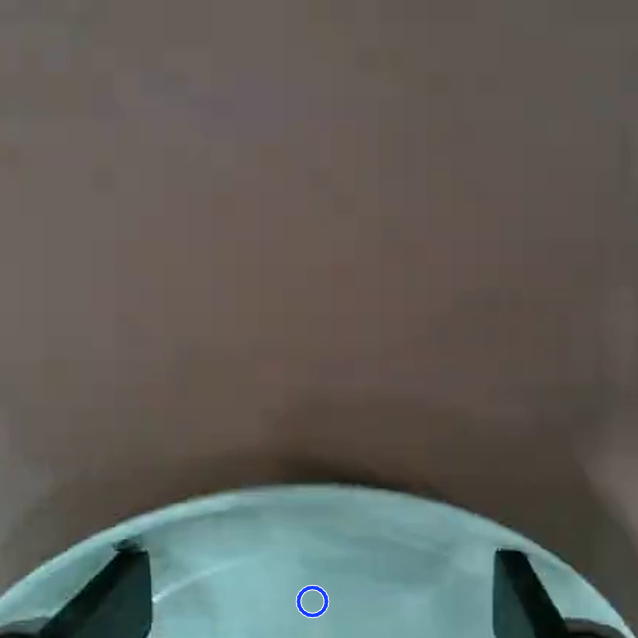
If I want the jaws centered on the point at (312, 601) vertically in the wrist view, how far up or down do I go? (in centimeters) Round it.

down 1

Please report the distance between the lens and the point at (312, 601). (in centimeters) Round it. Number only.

15

